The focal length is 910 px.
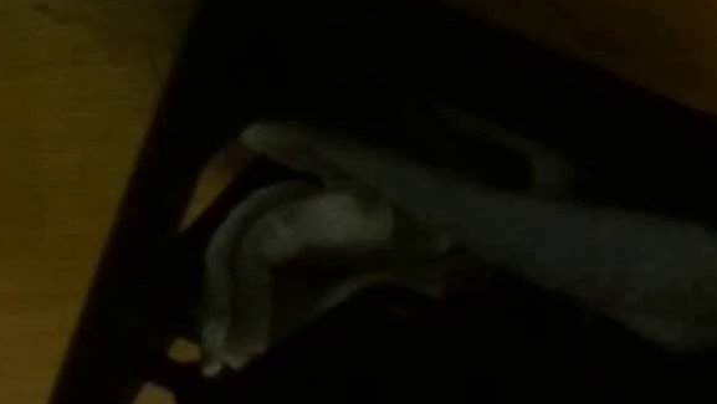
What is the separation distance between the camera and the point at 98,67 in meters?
0.244

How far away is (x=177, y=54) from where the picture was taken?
0.241 m

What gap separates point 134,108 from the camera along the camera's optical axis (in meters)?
0.245

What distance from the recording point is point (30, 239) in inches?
9.79

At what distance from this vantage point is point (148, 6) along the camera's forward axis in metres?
0.242

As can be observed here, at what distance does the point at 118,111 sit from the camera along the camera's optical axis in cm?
24.5

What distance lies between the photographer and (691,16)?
0.238m

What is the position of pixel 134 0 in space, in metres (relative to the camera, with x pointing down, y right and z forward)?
(-0.054, -0.060, 0.242)

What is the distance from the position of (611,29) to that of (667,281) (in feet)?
0.398

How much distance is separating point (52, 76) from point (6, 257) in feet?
0.164

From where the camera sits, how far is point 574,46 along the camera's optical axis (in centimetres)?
23.9

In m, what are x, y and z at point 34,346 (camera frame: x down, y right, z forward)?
(0.038, -0.086, 0.251)

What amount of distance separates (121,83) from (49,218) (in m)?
0.041

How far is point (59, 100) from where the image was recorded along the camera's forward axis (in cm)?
24.5

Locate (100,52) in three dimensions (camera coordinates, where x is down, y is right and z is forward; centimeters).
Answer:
(-4.0, -6.9, 24.4)

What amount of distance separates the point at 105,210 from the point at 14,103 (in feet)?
0.123

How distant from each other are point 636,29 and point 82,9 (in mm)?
148
